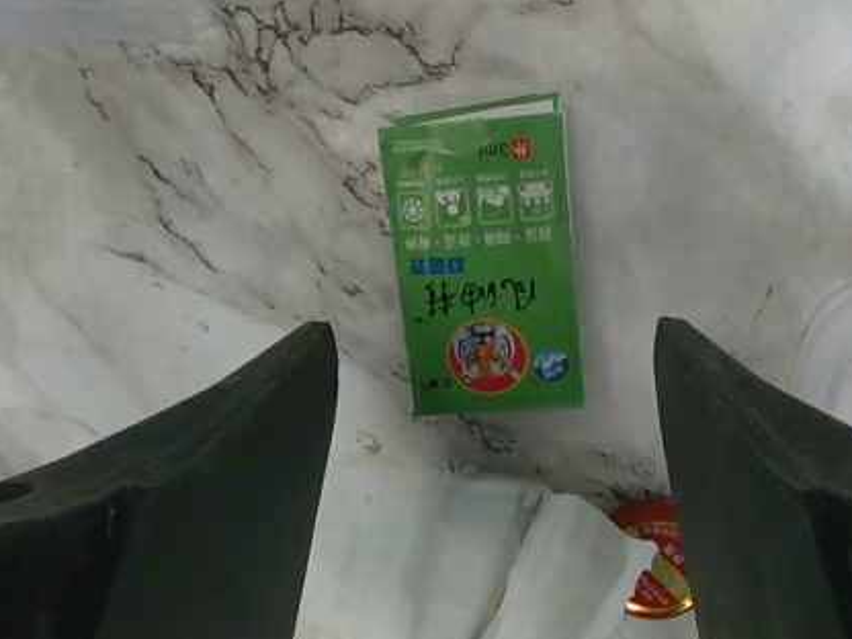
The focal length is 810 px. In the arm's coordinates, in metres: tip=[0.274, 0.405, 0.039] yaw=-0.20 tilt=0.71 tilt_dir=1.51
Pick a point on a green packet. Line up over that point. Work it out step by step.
Green packet: at (476, 187)
Where the gripper would land: (494, 335)
Offset right in the image ≈ -0.002 m
Offset up in the image ≈ 0.028 m
Image right, in the arm's axes = (cos(yaw), sin(yaw)) = (cos(-0.20), sin(-0.20)) = (0.980, -0.199)
Image up, in the arm's axes = (-sin(yaw), cos(yaw)) = (0.199, 0.980)
Move = offset right × image right + offset up × image up = -0.002 × (0.980, -0.199) + 0.028 × (0.199, 0.980) = (0.004, 0.028) m
New position = tip + move = (0.274, 0.405) + (0.004, 0.028) = (0.278, 0.433) m
Distance to move = √(0.004² + 0.028²) = 0.028 m
Lined up before the move (within 0.02 m)? 0.028 ≥ 0.02, so no
